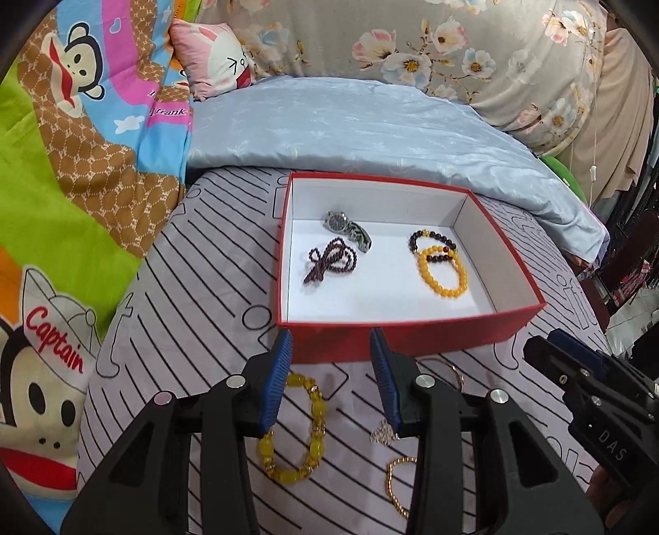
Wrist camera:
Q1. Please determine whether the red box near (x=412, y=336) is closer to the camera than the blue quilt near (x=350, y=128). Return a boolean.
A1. True

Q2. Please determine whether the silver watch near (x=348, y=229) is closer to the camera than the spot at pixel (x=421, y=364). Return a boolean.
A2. False

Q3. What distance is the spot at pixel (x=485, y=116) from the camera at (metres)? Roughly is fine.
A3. About 0.89m.

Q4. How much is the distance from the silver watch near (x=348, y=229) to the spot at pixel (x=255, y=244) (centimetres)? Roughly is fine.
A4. About 11cm.

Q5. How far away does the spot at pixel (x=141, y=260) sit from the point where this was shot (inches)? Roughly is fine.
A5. About 11in.

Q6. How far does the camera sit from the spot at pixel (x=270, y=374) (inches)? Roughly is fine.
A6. About 3in.

